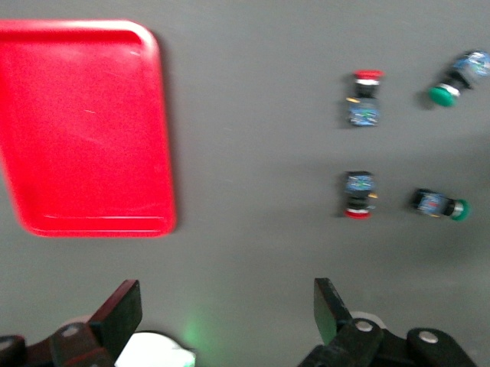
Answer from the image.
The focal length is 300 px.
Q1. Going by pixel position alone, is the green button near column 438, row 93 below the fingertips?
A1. no

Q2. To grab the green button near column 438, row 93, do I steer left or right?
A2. right

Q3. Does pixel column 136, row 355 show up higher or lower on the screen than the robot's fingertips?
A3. lower

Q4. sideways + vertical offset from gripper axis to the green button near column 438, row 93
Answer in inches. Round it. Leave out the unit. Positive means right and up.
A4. (11, 7)

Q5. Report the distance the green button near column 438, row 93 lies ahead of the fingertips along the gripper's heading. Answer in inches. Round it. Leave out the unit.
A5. 11

